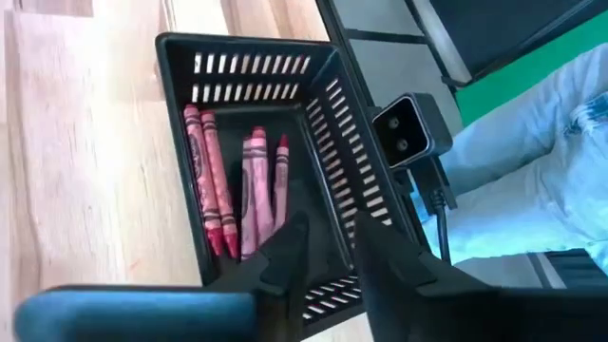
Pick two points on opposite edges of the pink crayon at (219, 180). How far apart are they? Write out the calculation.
Real size ≈ 9.1 cm
Endpoints: (206, 111), (235, 258)
Size in the image = √((235 - 206)² + (258 - 111)²) = 150 px
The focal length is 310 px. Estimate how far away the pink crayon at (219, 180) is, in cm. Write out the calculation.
Distance from the camera = focal length · real size / size in the image = 310 · 9.1 / 150 = 18.8 cm
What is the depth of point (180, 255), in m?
0.17
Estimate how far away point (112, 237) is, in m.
0.16
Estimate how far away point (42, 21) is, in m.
0.18
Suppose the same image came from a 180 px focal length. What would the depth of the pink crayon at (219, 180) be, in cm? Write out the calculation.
Distance from the camera = focal length · real size / size in the image = 180 · 9.1 / 150 = 10.9 cm
